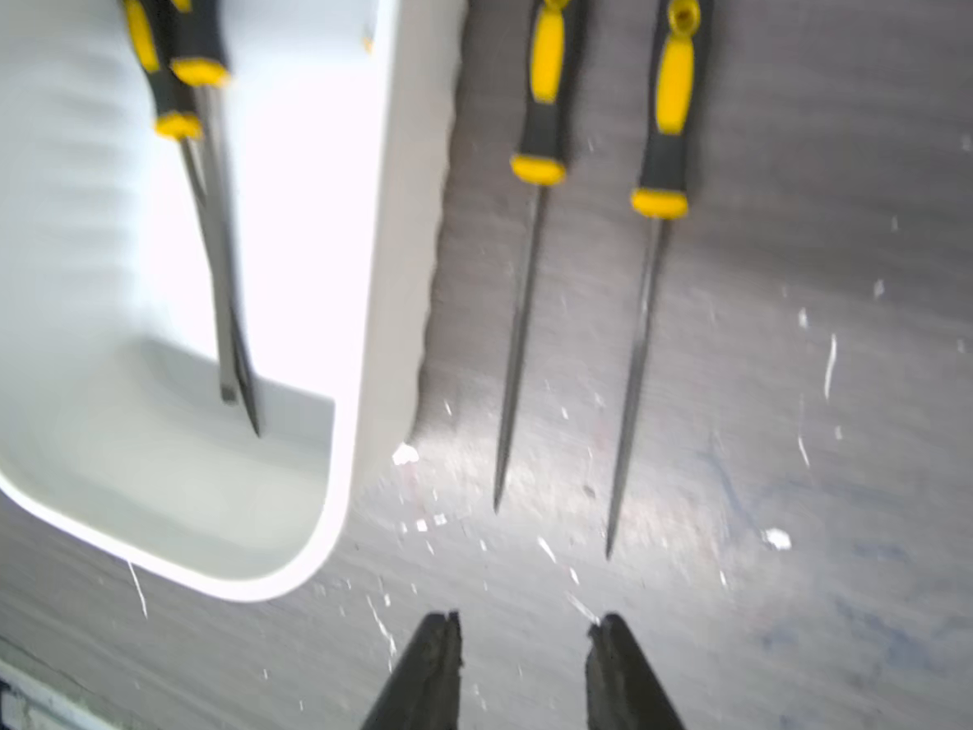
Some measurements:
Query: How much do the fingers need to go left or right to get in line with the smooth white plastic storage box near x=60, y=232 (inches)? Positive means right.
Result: -7.0
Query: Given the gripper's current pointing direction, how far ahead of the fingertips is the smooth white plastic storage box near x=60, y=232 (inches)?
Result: 5.3
